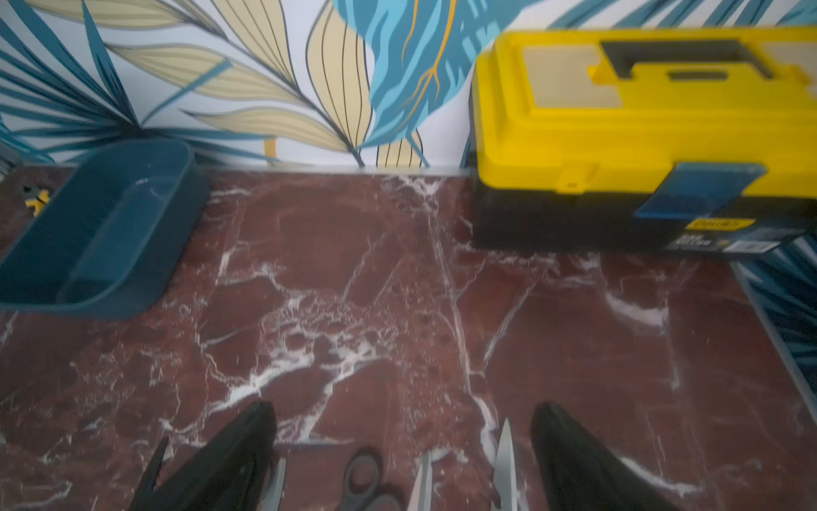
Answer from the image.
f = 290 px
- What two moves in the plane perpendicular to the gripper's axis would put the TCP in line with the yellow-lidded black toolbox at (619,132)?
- 16.6 centimeters to the right, 6.6 centimeters up.
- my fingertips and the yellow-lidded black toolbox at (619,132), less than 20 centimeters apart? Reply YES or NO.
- NO.
